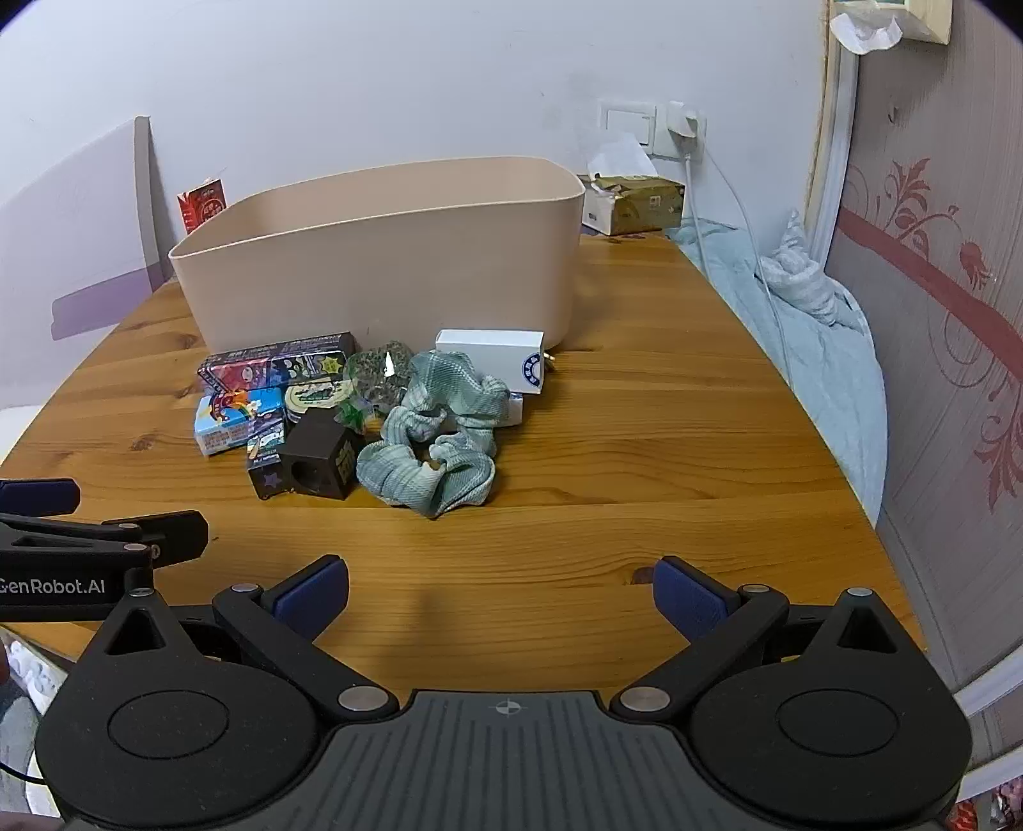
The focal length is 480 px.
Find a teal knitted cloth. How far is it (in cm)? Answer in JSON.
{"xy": [449, 390], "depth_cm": 24.7}
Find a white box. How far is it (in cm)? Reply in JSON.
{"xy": [509, 356], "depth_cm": 25.7}
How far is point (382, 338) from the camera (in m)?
0.299
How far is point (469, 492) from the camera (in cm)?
23.3
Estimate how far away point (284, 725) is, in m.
0.048
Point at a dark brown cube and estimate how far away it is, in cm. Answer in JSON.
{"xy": [321, 448], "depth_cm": 23.1}
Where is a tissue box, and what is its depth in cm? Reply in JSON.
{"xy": [616, 203], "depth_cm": 51.7}
